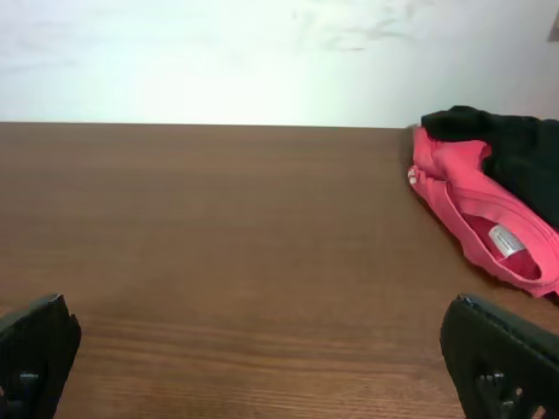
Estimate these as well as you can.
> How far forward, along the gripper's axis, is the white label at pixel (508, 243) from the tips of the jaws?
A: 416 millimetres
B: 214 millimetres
B
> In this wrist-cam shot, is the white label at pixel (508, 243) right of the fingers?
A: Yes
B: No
A
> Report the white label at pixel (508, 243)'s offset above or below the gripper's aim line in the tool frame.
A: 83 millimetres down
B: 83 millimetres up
A
